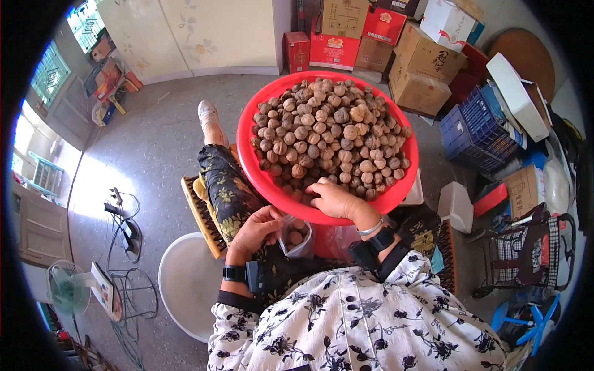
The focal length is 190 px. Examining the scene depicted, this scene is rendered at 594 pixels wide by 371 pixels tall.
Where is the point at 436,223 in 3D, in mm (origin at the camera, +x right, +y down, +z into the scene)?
(460, 119, 524)

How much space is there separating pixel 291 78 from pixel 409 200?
0.605 m

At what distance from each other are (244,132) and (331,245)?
407 millimetres

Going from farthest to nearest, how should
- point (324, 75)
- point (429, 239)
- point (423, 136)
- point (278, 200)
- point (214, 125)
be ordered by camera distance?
1. point (423, 136)
2. point (214, 125)
3. point (324, 75)
4. point (429, 239)
5. point (278, 200)

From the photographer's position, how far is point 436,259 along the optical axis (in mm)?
551

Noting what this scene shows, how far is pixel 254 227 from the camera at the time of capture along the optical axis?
40.0 cm

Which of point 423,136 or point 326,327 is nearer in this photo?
point 326,327

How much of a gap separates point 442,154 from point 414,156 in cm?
86.6

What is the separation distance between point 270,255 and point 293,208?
136 mm

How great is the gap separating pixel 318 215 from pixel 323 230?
146mm

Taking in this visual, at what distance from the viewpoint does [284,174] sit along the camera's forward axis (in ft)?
1.644

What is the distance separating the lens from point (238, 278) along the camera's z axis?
354 millimetres

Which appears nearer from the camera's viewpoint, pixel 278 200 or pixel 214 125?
pixel 278 200

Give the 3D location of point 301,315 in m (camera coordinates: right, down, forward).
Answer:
(0.000, 0.186, 0.234)

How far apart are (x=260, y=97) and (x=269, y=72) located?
89.4 cm

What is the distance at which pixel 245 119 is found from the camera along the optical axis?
0.496 meters

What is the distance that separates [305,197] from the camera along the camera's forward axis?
0.509m

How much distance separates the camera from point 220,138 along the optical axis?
2.258 feet

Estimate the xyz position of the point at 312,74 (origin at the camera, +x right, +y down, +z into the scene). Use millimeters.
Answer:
(40, -405, 587)

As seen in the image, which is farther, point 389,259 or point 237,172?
point 237,172

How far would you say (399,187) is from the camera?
46.5cm

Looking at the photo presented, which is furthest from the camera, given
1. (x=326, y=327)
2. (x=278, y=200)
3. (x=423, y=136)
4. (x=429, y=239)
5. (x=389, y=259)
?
(x=423, y=136)

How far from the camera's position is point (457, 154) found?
938 millimetres
